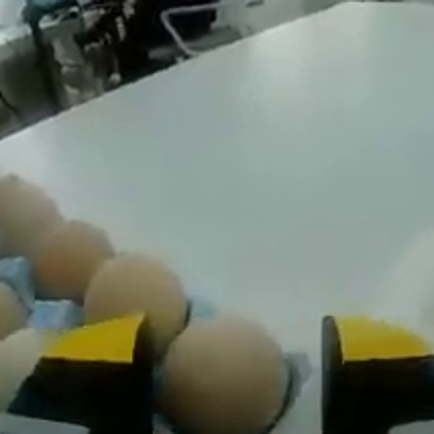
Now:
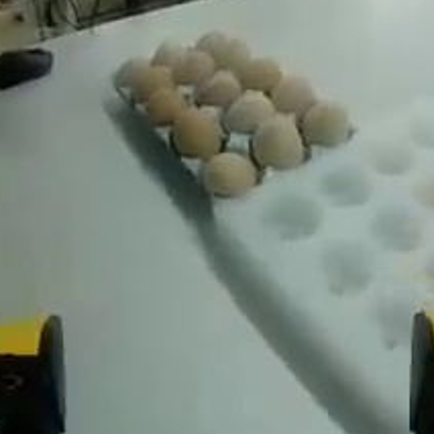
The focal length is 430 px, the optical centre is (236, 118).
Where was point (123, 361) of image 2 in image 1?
out of view
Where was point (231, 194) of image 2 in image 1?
out of view
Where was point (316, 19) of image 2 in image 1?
[193, 114]
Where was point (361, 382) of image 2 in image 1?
out of view
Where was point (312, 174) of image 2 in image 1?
out of view
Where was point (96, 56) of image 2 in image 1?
out of view
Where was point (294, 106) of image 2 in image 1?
hidden
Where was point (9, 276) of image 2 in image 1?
out of view
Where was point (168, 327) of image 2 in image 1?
out of view
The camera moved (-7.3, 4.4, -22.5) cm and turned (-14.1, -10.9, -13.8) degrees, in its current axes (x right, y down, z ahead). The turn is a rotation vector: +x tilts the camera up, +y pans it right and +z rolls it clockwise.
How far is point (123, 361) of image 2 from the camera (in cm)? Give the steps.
Match in image 1: out of view, so can't triangulate
Depth ≈ 22.5 cm
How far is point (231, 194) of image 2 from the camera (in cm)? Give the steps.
Match in image 1: out of view, so can't triangulate
Depth ≈ 30.2 cm
